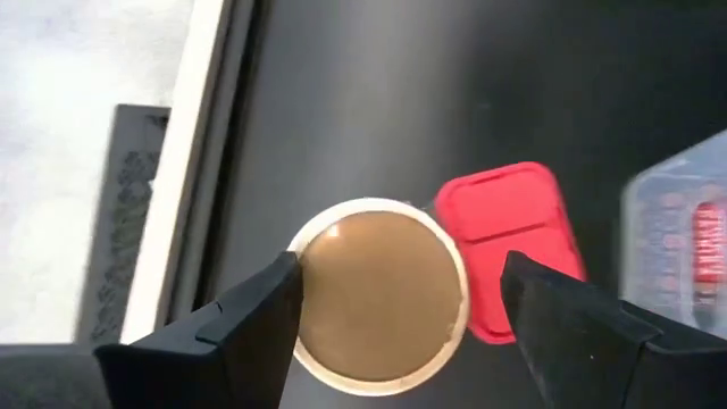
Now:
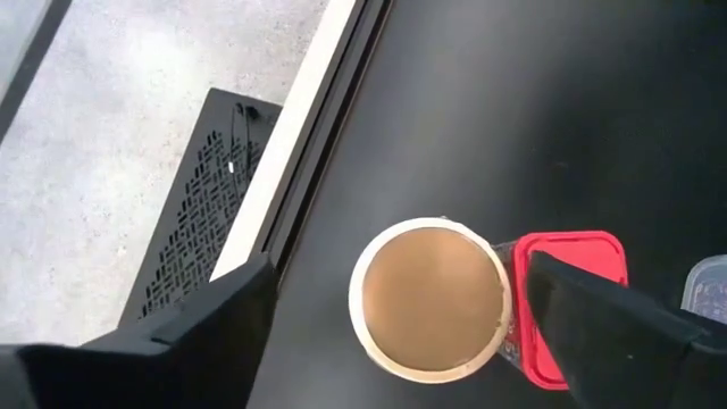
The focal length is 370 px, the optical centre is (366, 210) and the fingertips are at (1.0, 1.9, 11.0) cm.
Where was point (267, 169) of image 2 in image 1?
[166, 174]
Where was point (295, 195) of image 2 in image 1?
[203, 200]
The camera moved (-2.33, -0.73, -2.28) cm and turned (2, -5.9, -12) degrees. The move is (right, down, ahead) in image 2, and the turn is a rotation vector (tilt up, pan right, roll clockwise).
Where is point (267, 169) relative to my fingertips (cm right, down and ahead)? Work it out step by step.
Same point in image 1: (166, 174)
Lens distortion: small
Corrected for the turn = (166, 174) rotated by (-2, 5.9, 12) degrees = (223, 153)
Shift in x = 223 - 267 = -44 px
Pixels from centre = 223 - 366 = -143 px
Depth = (focal length × move right - pixels from centre × move ahead) / shift = (370 × (-2.33) - (-143) × (-2.28)) / (-44) = (-862.1 - 326.04) / (-44) = -1188.14 / (-44) = 27.0 cm
Right of the camera = (x - centre x) × depth / focal length = (267 - 366) × 27.0 / 370 = -7.2 cm
Down from the camera = (y - centre y) × depth / focal length = (169 - 210) × 27.0 / 370 = -3.0 cm
Offset = (right, down, depth) - fingertips = (-7.2, -3.0, 27.0) - (1.0, 1.9, 11.0) = (-8.2, -4.9, 16.0) cm
If I closed now, would that point be between the fingertips? no
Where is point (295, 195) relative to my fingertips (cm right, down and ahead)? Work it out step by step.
Same point in image 1: (203, 200)
Lens distortion: small
Corrected for the turn = (203, 200) rotated by (-2, 5.9, 12) degrees = (251, 185)
Shift in x = 251 - 295 = -44 px
Pixels from centre = 251 - 366 = -115 px
Depth = (focal length × move right - pixels from centre × move ahead) / shift = (370 × (-2.33) - (-115) × (-2.28)) / (-44) = (-862.1 - 262.2) / (-44) = -1124.3 / (-44) = 25.6 cm
Right of the camera = (x - centre x) × depth / focal length = (295 - 366) × 25.6 / 370 = -4.9 cm
Down from the camera = (y - centre y) × depth / focal length = (195 - 210) × 25.6 / 370 = -1.0 cm
Offset = (right, down, depth) - fingertips = (-4.9, -1.0, 25.6) - (1.0, 1.9, 11.0) = (-5.9, -2.9, 14.6) cm
If I closed now, would that point be between the fingertips? no
